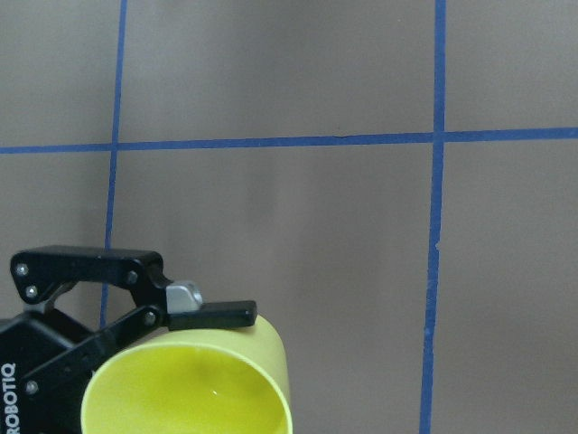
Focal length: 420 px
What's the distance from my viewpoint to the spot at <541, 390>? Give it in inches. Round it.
14 inches

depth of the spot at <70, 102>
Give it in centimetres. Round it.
58 centimetres

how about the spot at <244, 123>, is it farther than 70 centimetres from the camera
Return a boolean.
false

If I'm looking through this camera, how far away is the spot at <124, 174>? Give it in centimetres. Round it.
54 centimetres

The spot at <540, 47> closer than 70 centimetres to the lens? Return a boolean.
true

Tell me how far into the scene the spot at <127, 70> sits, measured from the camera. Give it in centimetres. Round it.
54 centimetres

